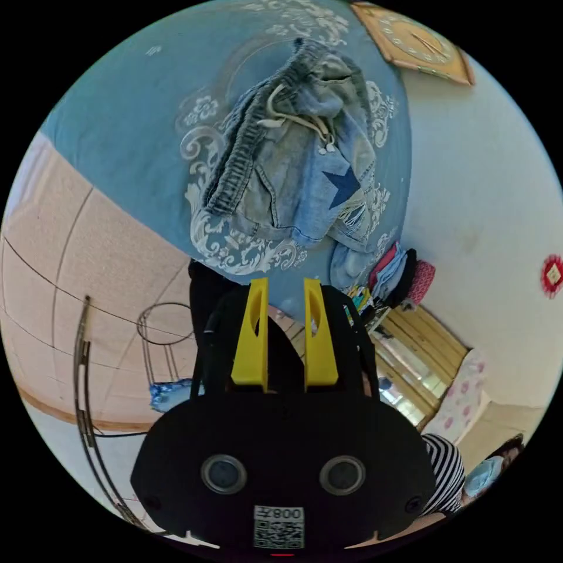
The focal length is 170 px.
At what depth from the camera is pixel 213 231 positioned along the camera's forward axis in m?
0.289

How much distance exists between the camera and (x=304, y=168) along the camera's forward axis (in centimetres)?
28.0

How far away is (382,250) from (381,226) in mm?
299

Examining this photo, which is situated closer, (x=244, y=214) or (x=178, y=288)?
(x=244, y=214)

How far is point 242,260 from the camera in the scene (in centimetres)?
37.6

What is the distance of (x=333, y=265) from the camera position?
67.0 cm

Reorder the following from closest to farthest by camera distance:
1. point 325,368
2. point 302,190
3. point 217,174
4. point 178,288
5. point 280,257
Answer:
point 325,368, point 217,174, point 302,190, point 280,257, point 178,288

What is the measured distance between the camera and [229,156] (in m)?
0.209

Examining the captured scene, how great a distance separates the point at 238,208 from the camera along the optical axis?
0.902 feet

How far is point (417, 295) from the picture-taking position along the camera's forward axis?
101.7cm

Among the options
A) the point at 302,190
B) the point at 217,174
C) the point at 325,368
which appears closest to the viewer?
the point at 325,368

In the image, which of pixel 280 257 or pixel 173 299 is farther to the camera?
pixel 173 299

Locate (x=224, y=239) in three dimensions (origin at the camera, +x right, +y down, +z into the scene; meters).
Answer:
(-0.119, -0.096, 0.313)

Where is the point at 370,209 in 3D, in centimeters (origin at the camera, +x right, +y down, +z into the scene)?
(36.4, -32.1, 58.7)

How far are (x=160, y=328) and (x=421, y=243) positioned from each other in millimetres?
2531

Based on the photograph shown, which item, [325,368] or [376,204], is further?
[376,204]

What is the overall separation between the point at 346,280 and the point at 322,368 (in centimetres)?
85.7

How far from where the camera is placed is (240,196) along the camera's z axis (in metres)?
0.257

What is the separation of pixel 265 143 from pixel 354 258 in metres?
0.662

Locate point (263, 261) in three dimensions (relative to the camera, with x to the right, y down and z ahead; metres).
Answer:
(-0.051, -0.066, 0.414)

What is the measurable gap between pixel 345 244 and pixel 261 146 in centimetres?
50.4

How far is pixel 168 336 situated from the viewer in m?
1.546

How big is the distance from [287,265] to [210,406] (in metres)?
0.448
